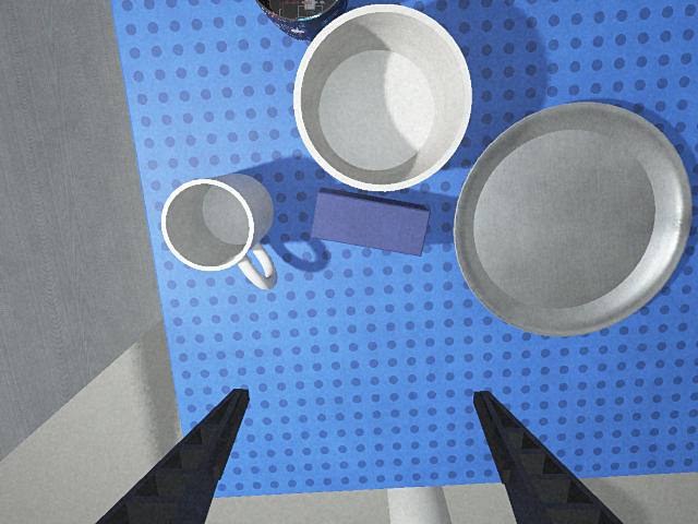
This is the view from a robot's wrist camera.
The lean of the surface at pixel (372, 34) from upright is 5°.
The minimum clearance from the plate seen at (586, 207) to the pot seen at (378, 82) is 0.037 meters.
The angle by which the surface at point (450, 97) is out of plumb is 4°.
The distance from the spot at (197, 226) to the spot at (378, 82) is 0.201 meters.
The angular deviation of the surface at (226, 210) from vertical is 90°.
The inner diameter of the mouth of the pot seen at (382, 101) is 0.114 meters.
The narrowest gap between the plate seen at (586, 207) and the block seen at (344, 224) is 0.026 meters.
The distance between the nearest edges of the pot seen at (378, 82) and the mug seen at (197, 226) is 0.059 meters.
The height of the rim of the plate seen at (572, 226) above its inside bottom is 0.017 meters.
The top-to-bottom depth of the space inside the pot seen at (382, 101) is 0.088 meters.
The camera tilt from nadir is 13°.
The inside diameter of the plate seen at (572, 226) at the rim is 0.205 meters.
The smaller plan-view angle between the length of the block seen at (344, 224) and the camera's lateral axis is 10°.
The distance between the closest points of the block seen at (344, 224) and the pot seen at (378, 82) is 0.013 meters.
